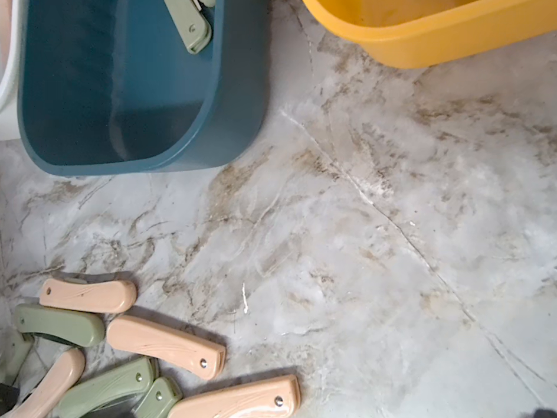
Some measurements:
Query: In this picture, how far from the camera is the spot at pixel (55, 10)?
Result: 12.0 inches
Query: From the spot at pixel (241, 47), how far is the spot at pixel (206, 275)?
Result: 5.6 inches
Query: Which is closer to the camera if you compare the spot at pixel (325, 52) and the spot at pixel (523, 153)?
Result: the spot at pixel (523, 153)
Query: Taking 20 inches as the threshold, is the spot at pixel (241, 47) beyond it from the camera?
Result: no
